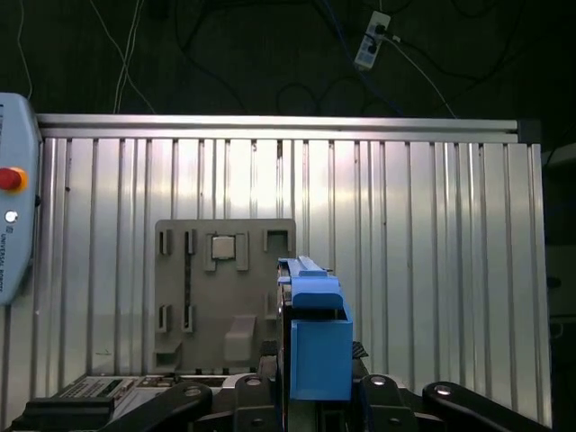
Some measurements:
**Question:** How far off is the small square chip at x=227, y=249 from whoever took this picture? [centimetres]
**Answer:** approximately 52.1 centimetres

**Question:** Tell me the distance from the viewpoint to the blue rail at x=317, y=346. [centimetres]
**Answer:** approximately 11.2 centimetres

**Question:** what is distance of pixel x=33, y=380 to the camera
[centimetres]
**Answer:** approximately 51.4 centimetres

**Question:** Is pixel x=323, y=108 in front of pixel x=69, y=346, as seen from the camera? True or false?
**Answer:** false

